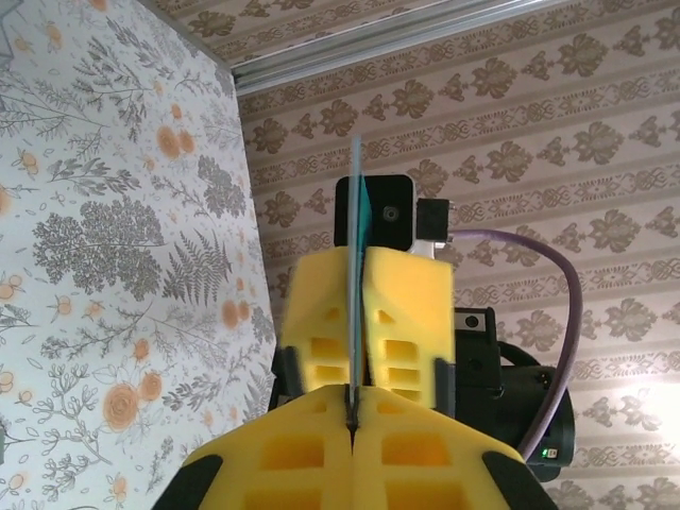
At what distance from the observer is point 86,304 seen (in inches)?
13.91

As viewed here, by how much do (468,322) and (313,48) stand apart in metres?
0.663

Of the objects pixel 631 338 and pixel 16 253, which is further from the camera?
pixel 631 338

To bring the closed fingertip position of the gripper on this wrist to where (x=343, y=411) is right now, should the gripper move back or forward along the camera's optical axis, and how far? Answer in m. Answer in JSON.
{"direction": "back", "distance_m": 0.017}

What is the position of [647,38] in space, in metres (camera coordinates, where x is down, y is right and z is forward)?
(-0.326, 0.456, 0.616)

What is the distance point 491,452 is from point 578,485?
77.5 centimetres

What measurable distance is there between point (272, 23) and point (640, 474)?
0.912 meters

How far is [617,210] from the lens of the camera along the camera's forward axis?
0.635 meters

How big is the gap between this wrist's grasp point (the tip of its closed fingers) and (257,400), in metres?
0.561

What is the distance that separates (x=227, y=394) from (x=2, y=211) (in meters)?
0.335

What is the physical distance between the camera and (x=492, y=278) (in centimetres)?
68.7

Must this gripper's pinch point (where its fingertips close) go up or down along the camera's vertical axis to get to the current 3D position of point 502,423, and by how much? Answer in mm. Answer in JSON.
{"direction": "down", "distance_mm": 57}

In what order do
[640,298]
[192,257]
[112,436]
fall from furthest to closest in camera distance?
1. [640,298]
2. [192,257]
3. [112,436]

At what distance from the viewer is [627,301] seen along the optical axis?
636mm

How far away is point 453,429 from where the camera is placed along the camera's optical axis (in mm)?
69

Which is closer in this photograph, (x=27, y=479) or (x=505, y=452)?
(x=505, y=452)

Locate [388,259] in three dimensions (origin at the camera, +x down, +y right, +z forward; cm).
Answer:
(0.1, 1.3, 11.7)

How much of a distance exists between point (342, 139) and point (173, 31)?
310 millimetres

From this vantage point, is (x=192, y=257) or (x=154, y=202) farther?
(x=192, y=257)

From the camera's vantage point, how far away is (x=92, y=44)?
1.346ft

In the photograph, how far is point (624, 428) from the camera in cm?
64.3

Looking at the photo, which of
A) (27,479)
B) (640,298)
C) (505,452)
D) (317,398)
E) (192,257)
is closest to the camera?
(505,452)

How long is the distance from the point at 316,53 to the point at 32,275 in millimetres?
587

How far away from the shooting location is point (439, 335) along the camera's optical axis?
0.117 m

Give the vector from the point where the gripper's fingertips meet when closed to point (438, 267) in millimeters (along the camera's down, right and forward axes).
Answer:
(-31, 27, 34)

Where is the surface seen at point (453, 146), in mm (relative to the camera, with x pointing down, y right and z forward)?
(-184, 184, 693)

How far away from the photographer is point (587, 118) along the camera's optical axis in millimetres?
641
